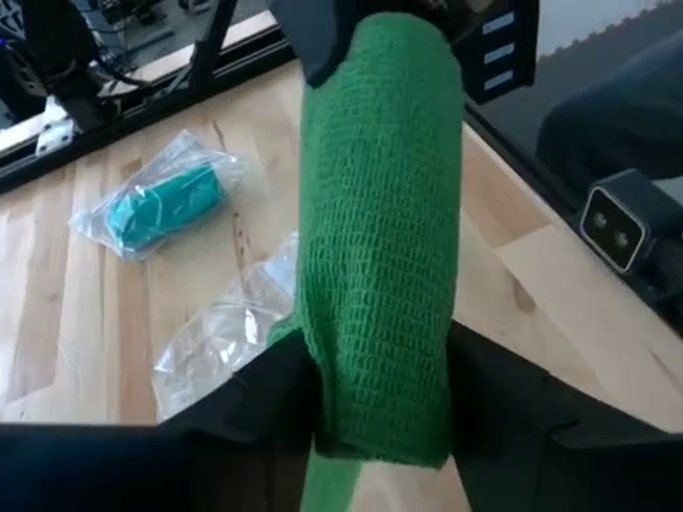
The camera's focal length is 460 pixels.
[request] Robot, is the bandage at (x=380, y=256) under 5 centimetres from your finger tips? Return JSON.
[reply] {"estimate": true}
